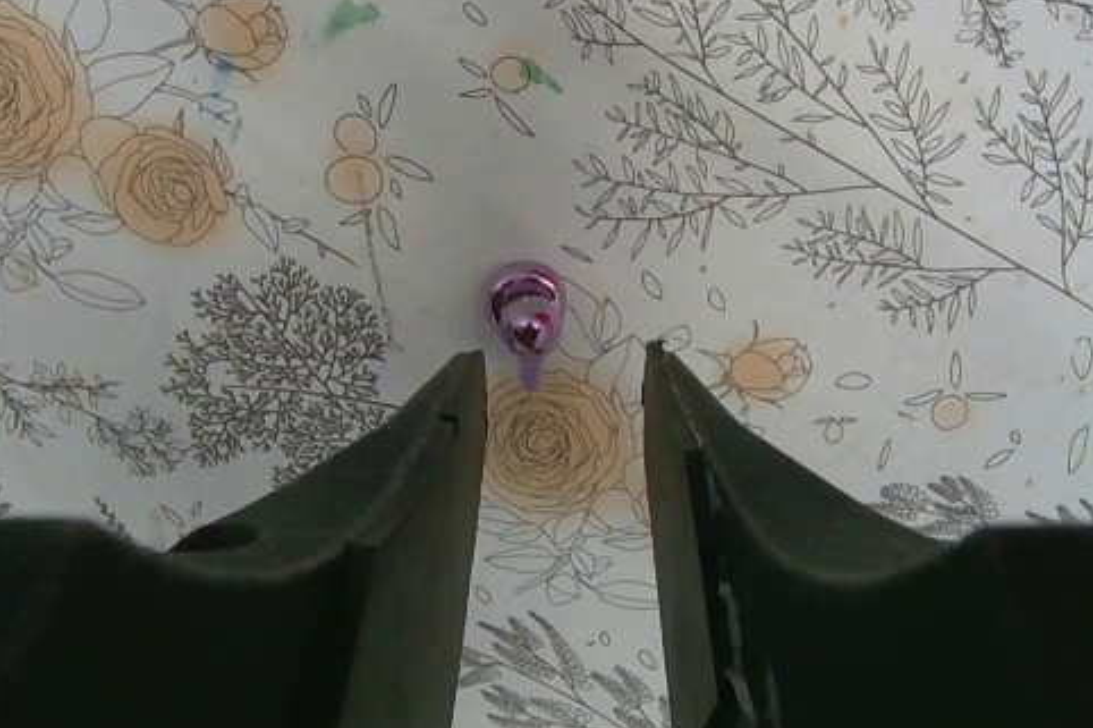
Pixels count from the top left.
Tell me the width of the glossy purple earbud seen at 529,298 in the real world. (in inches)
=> 0.6 inches.
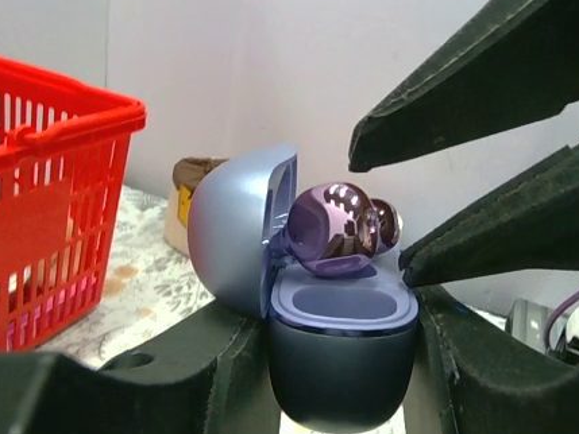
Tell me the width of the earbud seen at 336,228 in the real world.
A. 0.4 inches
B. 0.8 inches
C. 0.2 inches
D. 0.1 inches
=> B.
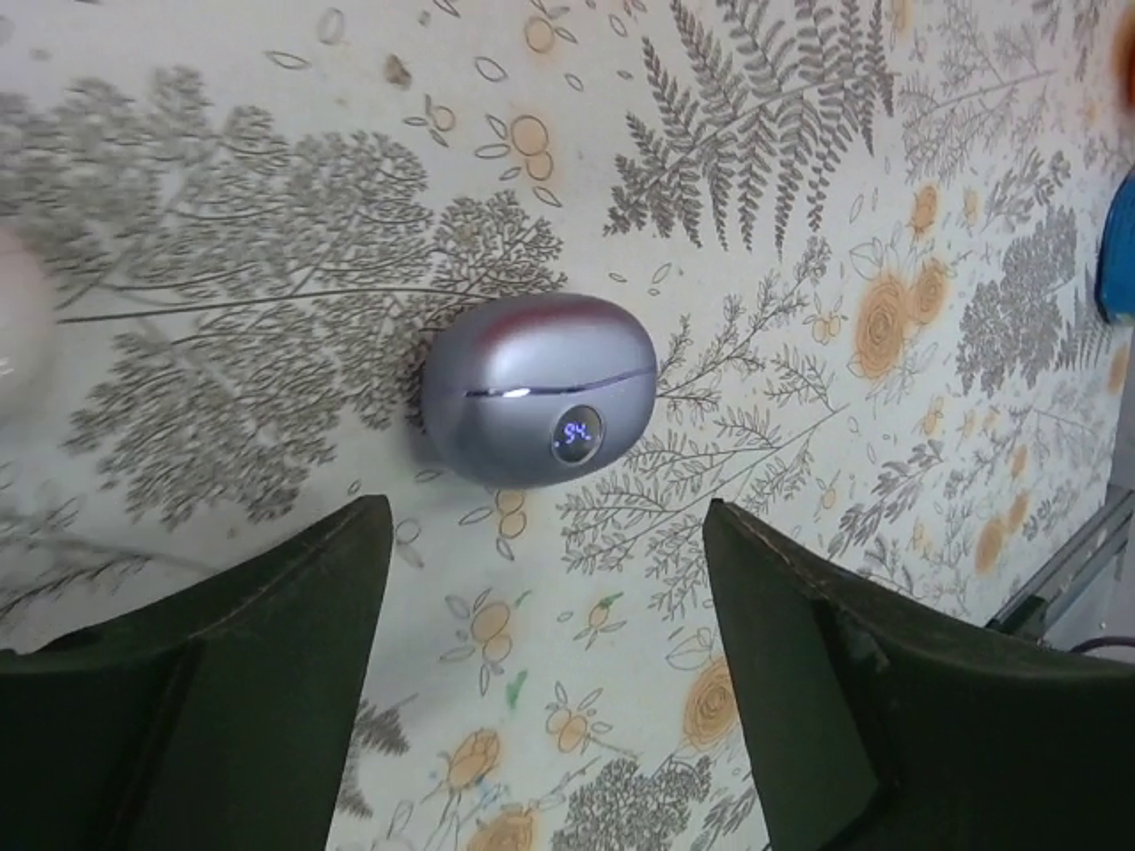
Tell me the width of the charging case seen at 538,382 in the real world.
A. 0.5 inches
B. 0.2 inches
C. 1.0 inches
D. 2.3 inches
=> D.
